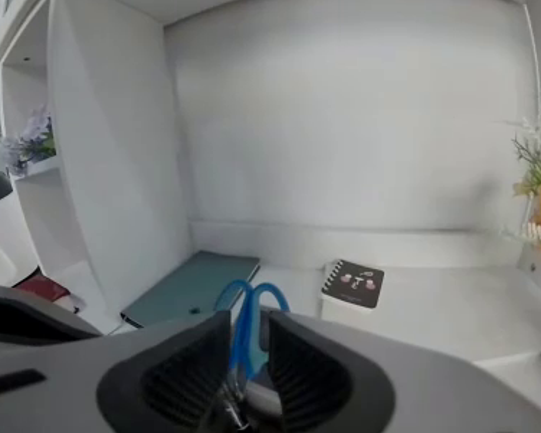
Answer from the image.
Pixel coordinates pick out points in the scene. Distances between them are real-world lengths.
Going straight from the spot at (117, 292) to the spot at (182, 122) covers 0.341 m.
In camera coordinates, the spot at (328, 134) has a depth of 0.346 m.
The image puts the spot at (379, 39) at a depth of 0.270 m.
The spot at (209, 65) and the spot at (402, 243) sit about 0.479 m from each other.
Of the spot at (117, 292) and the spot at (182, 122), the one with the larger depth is the spot at (182, 122).
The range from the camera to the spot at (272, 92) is 0.343 m.
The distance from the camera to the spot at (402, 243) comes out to 0.354 m.
